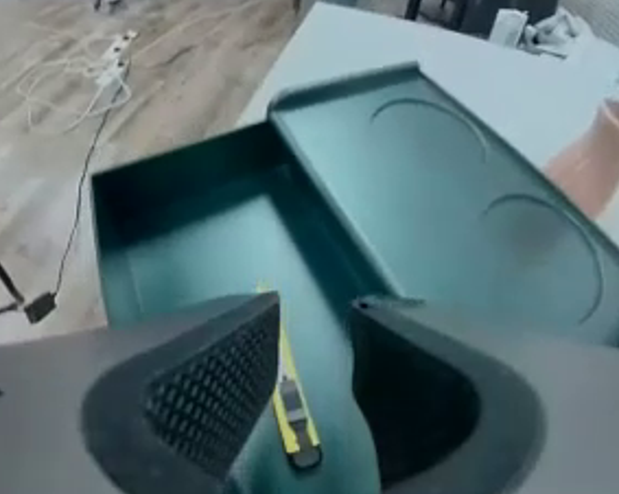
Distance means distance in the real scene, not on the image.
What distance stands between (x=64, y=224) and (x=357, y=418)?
1278mm

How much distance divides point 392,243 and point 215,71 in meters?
1.753

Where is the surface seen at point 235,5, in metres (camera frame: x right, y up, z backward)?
(-0.582, 1.747, -1.957)

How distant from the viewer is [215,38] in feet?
5.619

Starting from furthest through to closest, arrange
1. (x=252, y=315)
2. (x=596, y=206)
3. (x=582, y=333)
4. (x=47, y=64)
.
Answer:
(x=47, y=64) > (x=596, y=206) > (x=582, y=333) > (x=252, y=315)

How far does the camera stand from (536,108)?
0.353 metres

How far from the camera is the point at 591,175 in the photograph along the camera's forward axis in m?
0.175

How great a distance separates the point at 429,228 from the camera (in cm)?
17.4

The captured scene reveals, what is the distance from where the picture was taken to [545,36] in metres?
0.828

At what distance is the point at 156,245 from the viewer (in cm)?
21.9

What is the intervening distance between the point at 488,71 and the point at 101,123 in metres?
1.561

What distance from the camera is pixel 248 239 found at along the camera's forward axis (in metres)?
0.229

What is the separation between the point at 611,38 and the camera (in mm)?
809

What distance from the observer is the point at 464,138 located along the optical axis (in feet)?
0.685

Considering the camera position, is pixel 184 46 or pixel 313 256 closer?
pixel 313 256

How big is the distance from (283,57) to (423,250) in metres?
0.320

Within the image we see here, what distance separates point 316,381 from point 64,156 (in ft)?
4.962

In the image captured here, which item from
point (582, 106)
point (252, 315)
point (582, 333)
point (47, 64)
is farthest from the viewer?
point (47, 64)

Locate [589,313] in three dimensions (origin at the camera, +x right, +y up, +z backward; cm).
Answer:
(14.7, -4.7, -15.4)

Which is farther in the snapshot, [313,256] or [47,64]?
[47,64]

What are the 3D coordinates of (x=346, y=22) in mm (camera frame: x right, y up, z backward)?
(59, 339, -423)

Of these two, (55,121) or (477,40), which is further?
(55,121)

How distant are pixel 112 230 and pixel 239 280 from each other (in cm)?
8.7
